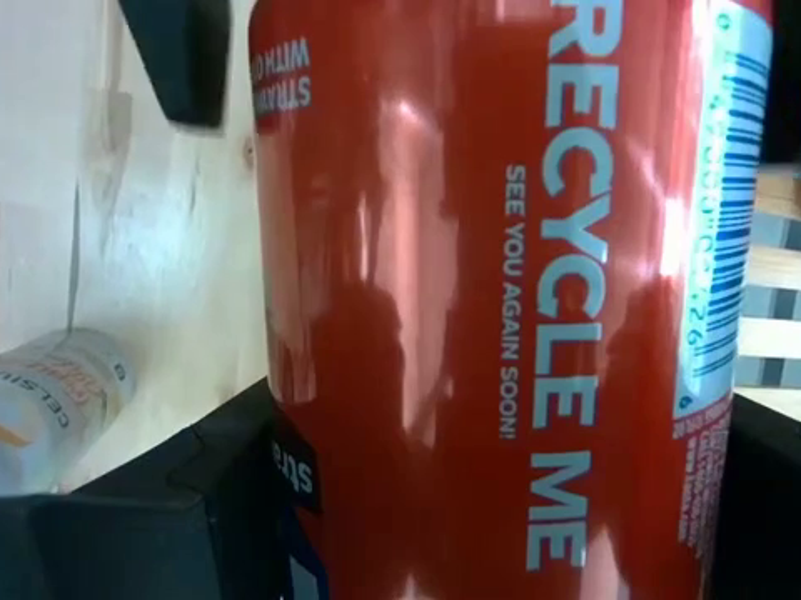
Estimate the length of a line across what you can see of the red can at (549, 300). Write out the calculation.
Actual size ~ 6.0 cm
Edge pixels: (267, 300), (740, 300)
Size in pixels = 740 - 267 = 473 px
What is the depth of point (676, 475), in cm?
6.3
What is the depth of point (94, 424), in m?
0.23
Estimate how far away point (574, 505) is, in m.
0.06
